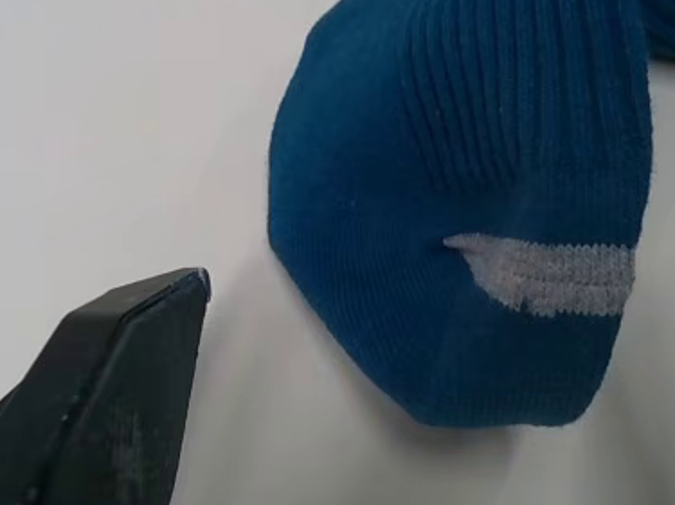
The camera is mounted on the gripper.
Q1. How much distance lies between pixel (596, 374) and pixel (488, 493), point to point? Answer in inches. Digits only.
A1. 1.3

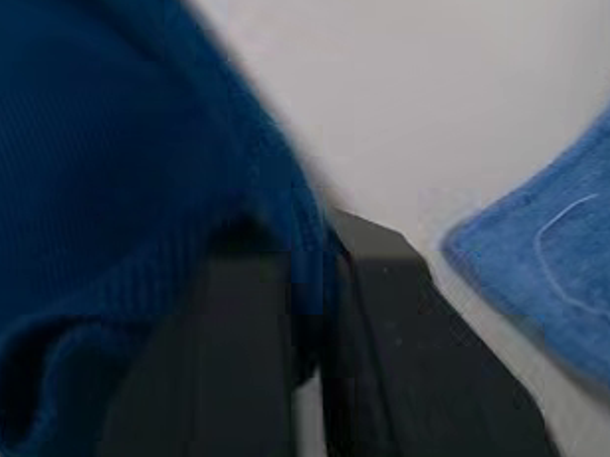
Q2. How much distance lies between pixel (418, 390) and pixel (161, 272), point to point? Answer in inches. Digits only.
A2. 1.7

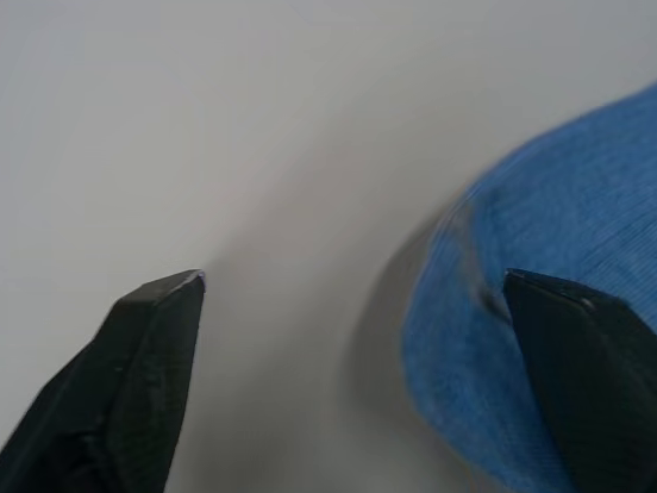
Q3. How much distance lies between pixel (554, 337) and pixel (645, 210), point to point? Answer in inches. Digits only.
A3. 2.5

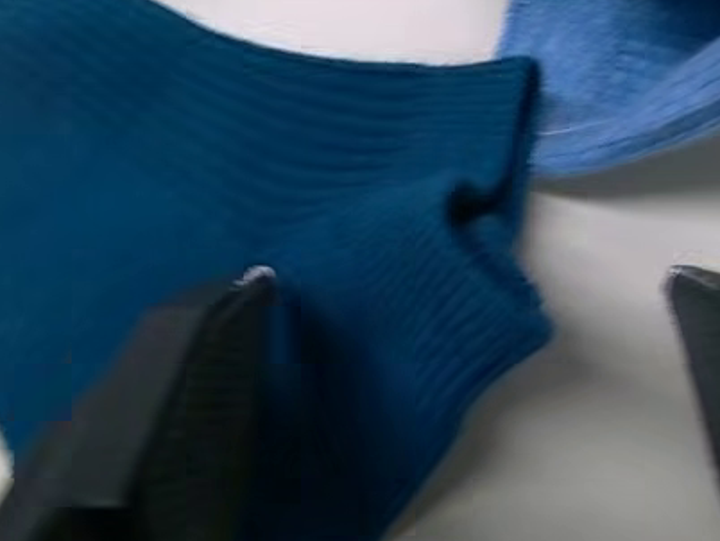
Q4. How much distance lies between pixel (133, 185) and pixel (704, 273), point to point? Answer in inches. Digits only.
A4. 4.2

